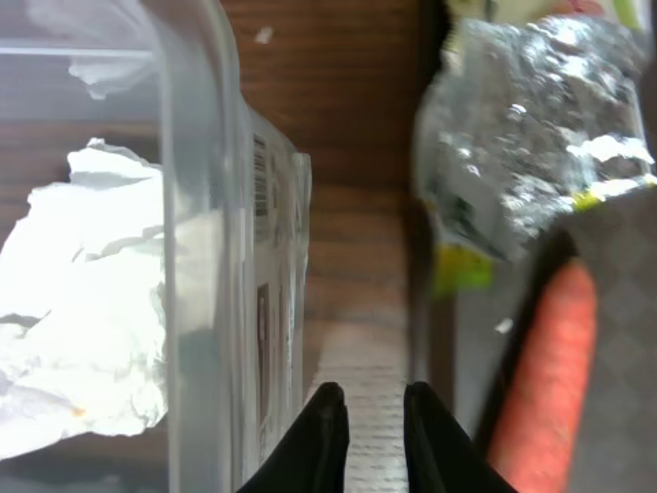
For alignment with the white tissue at x=52, y=370, the direction of travel is left.
In the photo, the wrapper at x=533, y=148 is found to the right of the gripper.
To center the carrot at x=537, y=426 on the tool axis, the gripper moves 50 millimeters to the right and 35 millimeters down.
The end-effector-frame vertical offset from the gripper line to the wrapper at x=533, y=148 comes out to 43 millimeters up.
